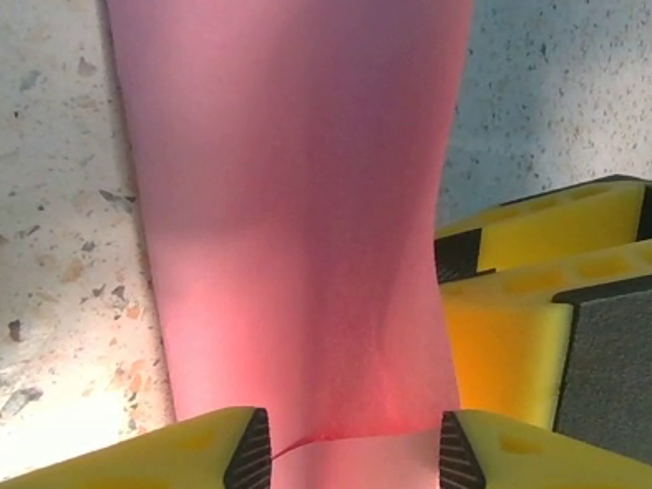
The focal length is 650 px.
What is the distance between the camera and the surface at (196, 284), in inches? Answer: That's 4.9 in.
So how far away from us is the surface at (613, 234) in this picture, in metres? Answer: 0.155 m or so.
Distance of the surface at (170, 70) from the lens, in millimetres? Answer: Roughly 111 mm.
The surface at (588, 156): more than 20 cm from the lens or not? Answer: yes
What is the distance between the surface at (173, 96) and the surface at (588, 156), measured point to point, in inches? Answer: Estimated: 7.2 in.
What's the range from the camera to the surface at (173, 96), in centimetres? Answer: 11.3 cm or so.
